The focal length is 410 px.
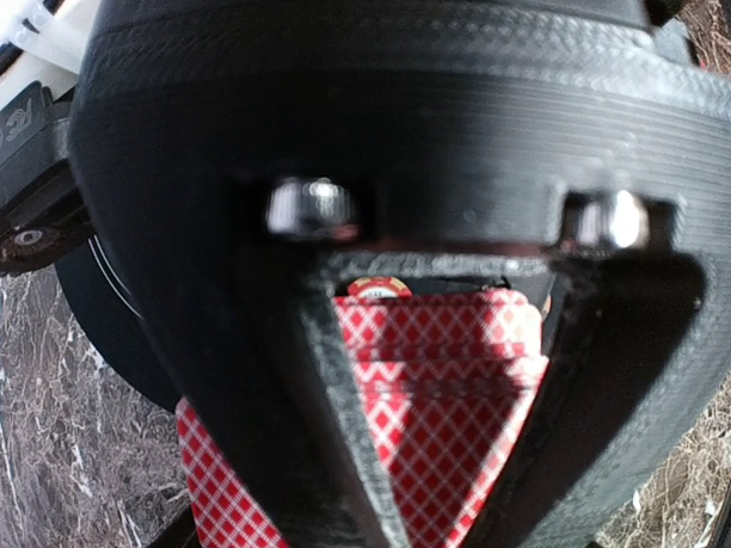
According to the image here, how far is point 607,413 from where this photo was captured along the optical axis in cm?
3.3

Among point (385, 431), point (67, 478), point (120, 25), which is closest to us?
point (120, 25)

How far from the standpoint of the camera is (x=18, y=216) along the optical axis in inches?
2.54

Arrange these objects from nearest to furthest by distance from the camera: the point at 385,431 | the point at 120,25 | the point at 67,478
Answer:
the point at 120,25, the point at 385,431, the point at 67,478

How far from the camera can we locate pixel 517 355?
0.200 feet

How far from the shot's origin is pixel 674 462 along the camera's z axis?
0.187 metres

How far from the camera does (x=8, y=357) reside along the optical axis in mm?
268

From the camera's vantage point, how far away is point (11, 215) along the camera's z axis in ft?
0.206

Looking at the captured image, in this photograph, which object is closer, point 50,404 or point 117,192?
point 117,192

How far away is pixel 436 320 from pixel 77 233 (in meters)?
0.090

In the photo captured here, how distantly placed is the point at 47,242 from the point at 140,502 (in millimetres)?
244

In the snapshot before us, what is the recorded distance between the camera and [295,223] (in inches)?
1.09

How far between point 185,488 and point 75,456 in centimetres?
11.1

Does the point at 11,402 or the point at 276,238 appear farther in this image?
the point at 11,402

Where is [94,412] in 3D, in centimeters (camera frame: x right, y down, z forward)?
(-20.1, 10.3, 24.7)

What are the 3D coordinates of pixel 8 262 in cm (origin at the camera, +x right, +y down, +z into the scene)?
(-9.2, -0.3, 7.8)

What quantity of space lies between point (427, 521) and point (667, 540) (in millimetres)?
265

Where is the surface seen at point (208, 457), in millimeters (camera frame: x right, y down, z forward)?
(-26, 30, 59)

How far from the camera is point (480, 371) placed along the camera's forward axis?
5.7 cm

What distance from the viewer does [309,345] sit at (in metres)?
0.031

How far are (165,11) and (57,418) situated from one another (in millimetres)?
356

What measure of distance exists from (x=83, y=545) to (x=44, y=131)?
1.177 ft

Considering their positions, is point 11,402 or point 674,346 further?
point 11,402
